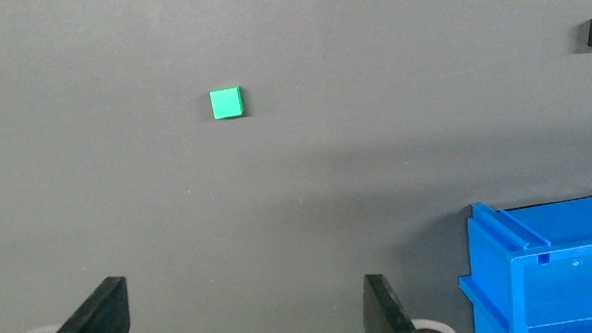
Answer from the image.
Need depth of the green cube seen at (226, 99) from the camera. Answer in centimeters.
About 51.3 cm
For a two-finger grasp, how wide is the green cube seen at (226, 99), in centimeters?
About 3.7 cm
